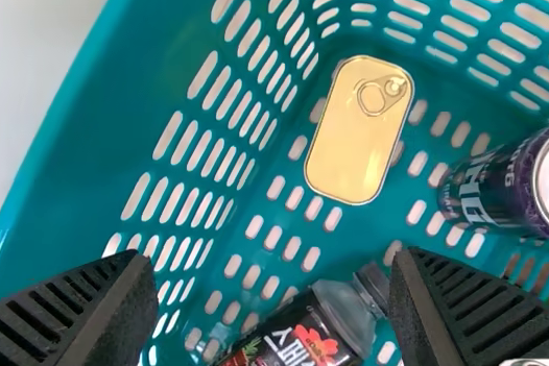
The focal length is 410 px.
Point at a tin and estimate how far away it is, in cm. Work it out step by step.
Position in the image: (370, 97)
Edges: (335, 198), (383, 60)
Span in the image = √((383 − 335)² + (198 − 60)²) = 146 px
Real span ≈ 10.0 cm
Depth = focal length × real span ÷ span in the image = 410 × 10.0 ÷ 146 = 28.1 cm
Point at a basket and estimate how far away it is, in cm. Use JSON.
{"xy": [168, 152], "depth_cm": 20.6}
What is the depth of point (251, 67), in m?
0.234
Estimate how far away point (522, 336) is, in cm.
8.0
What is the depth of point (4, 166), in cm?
24.0
